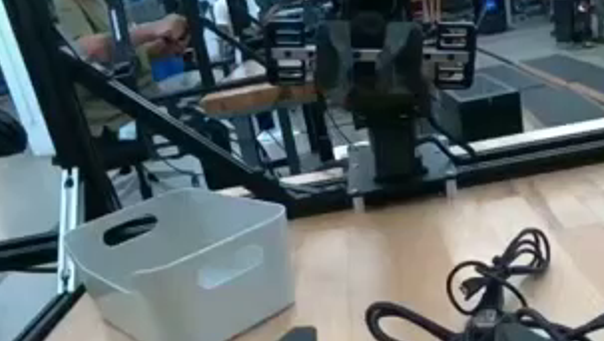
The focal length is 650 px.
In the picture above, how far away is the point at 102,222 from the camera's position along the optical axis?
2.061ft

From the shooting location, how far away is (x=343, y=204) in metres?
0.752

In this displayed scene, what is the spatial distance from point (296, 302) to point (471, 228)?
0.193 metres

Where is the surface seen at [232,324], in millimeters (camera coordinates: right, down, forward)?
(-54, 121, 507)

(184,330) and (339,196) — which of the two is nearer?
(184,330)

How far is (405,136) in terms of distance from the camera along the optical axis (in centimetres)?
73.5

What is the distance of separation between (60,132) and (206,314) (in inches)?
14.21

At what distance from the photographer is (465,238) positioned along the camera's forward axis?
0.602 metres

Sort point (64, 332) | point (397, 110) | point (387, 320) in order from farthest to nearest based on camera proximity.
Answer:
1. point (397, 110)
2. point (64, 332)
3. point (387, 320)

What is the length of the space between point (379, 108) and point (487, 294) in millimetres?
328

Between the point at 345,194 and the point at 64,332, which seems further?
the point at 345,194

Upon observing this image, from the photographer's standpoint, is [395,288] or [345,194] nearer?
[395,288]

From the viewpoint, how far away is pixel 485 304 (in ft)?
1.376

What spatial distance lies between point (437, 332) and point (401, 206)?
33.5 centimetres

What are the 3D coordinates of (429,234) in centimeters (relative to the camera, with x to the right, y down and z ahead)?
(12.7, 6.3, 63.3)

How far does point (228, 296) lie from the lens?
1.640ft

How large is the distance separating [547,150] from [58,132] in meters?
0.562

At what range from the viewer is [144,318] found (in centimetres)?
50.1

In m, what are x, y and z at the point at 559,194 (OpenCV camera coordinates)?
(0.269, 0.024, 0.656)

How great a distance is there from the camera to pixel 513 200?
66.6 centimetres

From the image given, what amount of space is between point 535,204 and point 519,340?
23.25 inches

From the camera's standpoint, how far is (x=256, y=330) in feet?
1.701

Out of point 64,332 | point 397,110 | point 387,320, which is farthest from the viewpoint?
point 397,110
